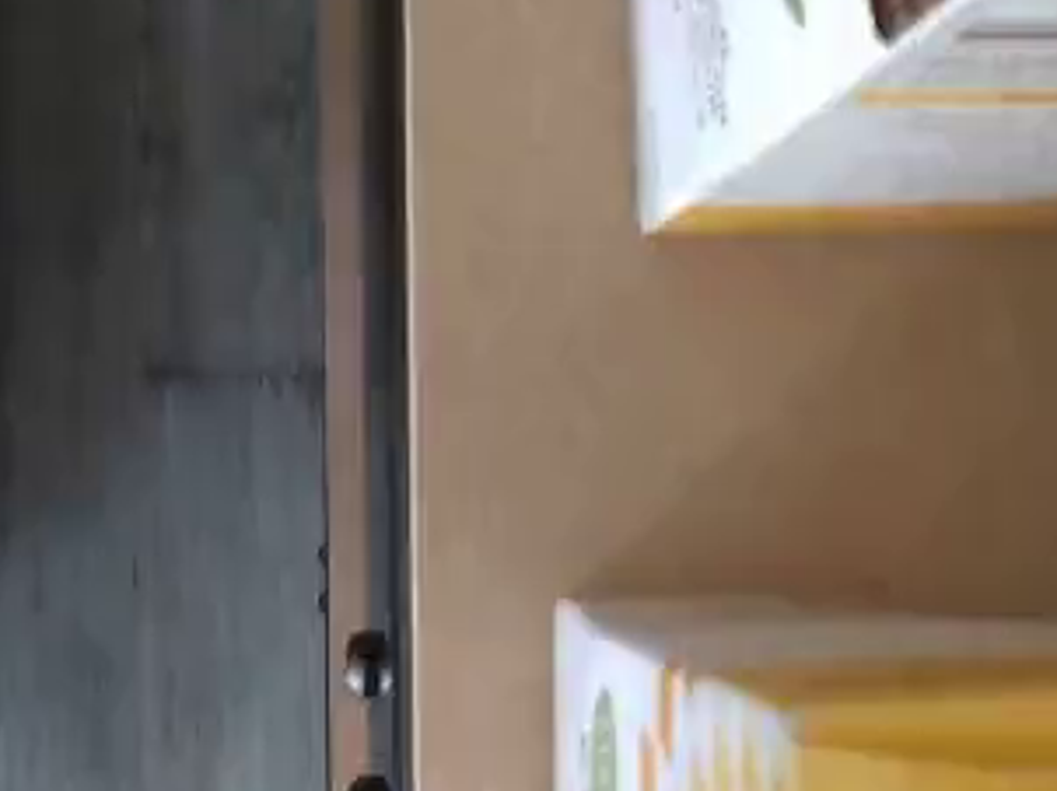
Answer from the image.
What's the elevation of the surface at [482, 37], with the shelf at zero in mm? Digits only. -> 0
